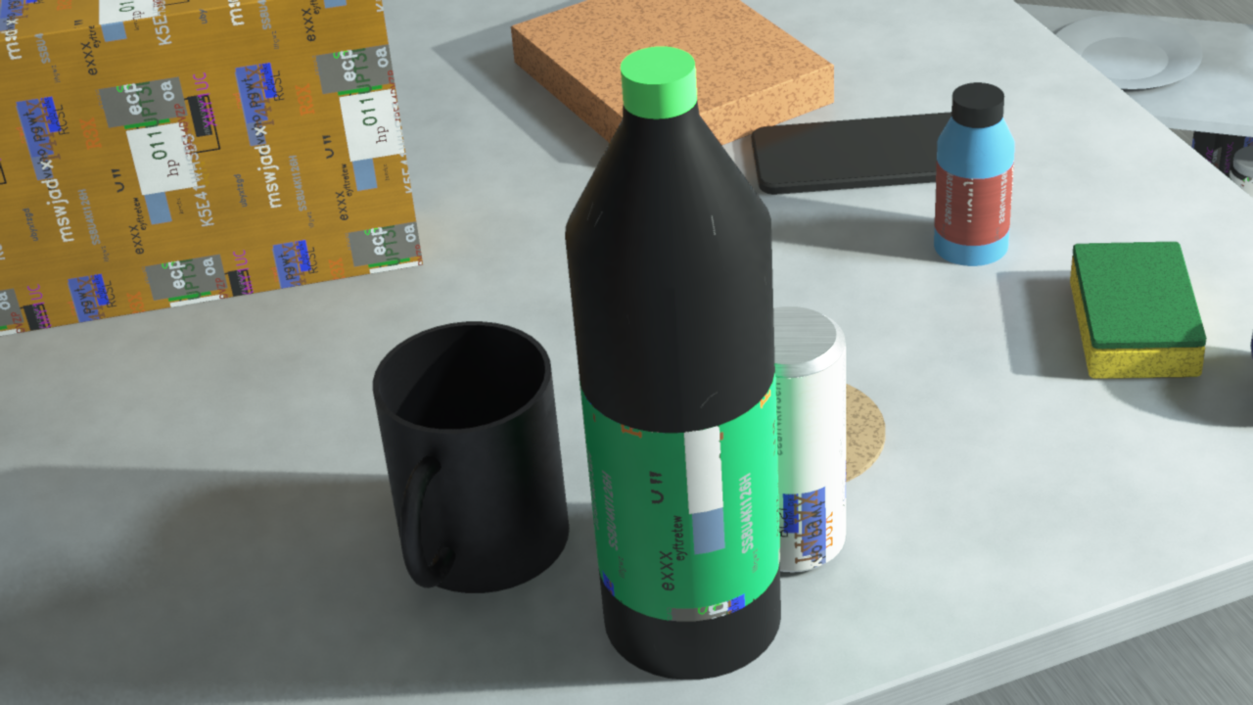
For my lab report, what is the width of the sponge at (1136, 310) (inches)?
2.6
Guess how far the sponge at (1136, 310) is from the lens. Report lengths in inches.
44.0
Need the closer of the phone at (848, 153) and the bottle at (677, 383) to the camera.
bottle
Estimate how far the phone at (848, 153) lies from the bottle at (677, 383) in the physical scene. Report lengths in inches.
19.3
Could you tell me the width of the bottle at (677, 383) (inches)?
3.4
